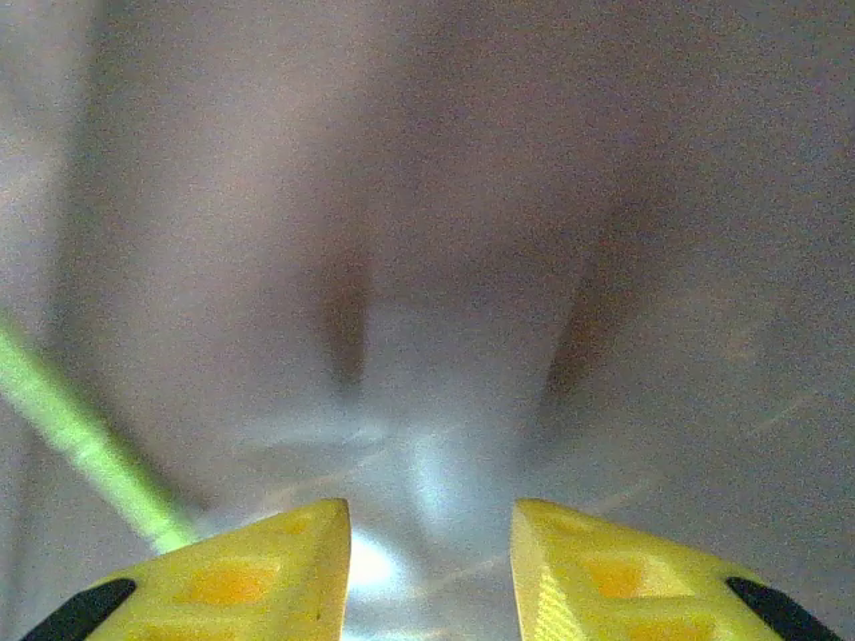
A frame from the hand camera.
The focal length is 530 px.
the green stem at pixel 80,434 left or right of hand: left
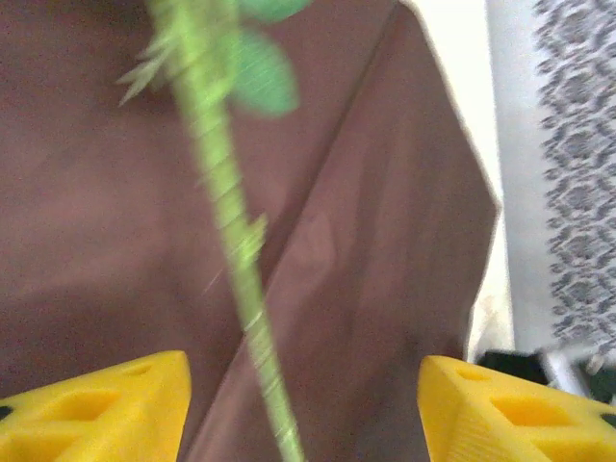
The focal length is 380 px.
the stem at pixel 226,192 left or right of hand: left
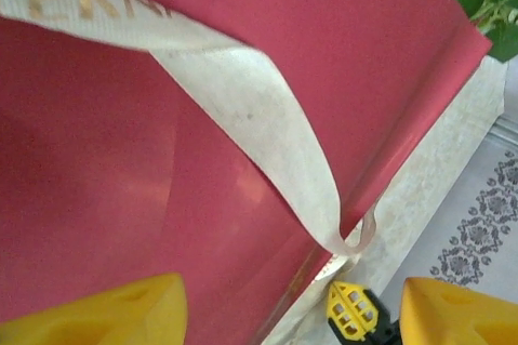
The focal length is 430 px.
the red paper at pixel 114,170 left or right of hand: left
